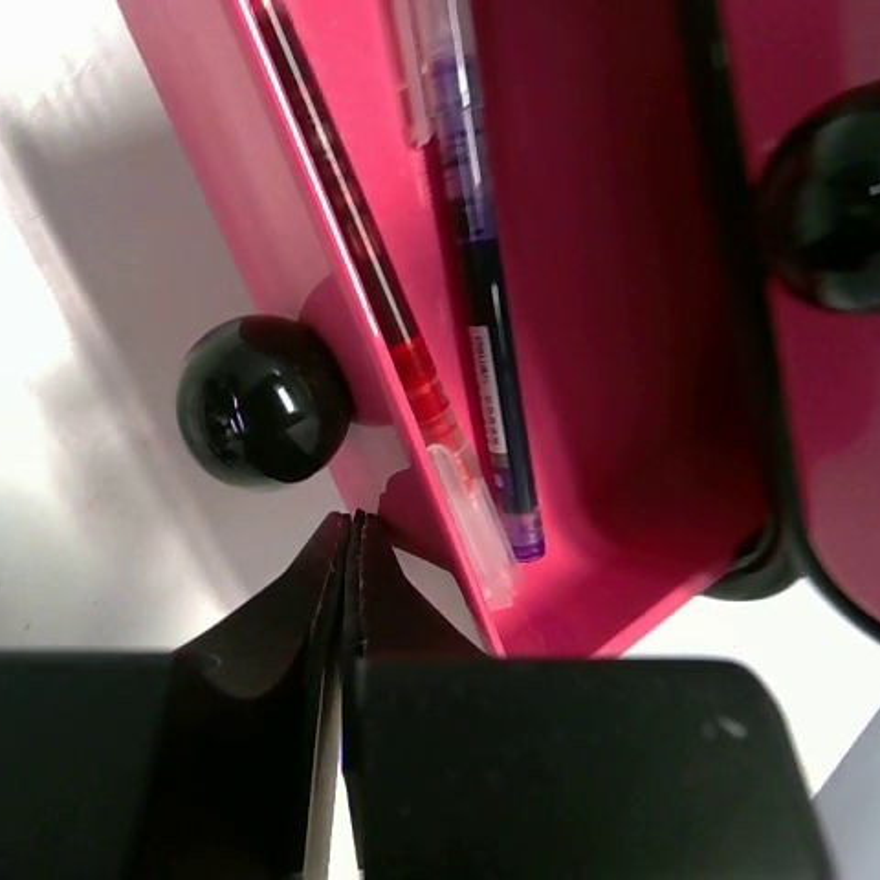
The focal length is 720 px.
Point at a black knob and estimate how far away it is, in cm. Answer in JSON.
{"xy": [264, 404], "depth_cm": 11.4}
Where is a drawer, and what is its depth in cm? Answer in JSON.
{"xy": [640, 426], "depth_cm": 18.2}
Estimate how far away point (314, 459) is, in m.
0.121
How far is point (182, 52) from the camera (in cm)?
11.8
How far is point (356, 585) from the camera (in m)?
0.103
